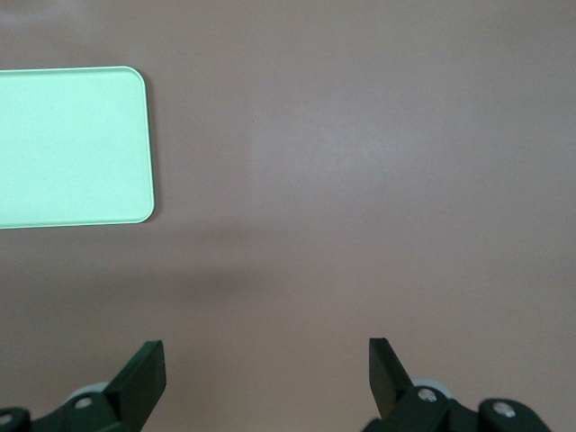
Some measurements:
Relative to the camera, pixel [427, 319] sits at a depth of 0.640 m.
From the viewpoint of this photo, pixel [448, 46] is 0.588 m away.
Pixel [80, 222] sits 0.613 m from the camera.
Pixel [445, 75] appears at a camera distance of 0.593 m.
